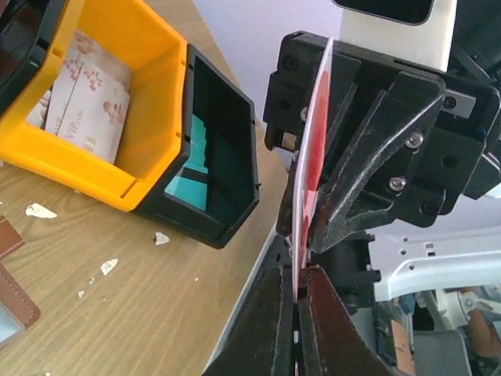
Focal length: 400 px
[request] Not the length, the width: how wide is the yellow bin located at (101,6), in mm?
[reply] 122 mm.
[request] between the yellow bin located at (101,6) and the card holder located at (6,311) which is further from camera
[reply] The yellow bin.
